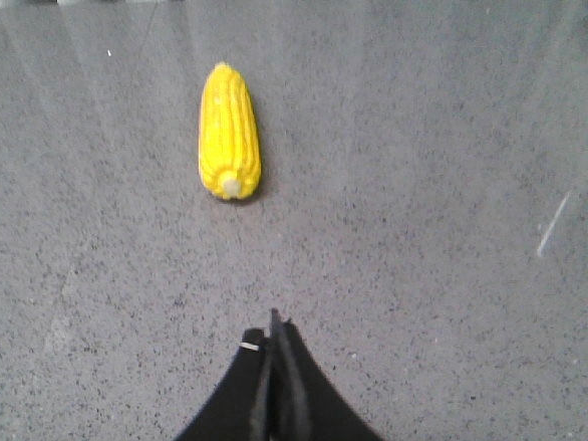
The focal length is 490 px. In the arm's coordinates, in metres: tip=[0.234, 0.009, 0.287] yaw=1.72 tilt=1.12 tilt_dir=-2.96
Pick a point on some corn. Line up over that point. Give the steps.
Corn: at (228, 153)
Where the gripper would land: below the image
Error right in the image ≈ -0.040 m
Error up in the image ≈ 0.247 m
Image right, in the arm's axes = (cos(yaw), sin(yaw)) = (cos(1.72), sin(1.72)) = (-0.149, 0.989)
Image up, in the arm's axes = (-sin(yaw), cos(yaw)) = (-0.989, -0.149)
Move = error right * image right + error up * image up = -0.040 * (-0.149, 0.989) + 0.247 * (-0.989, -0.149) = (-0.238, -0.076) m
New position = tip + move = (0.234, 0.009) + (-0.238, -0.076) = (-0.004, -0.067) m
Distance to move = sqrt((-0.238)^2 + (-0.076)^2) = 0.250 m
Already lined up (within 0.02 m)? 0.250 >= 0.02, so no
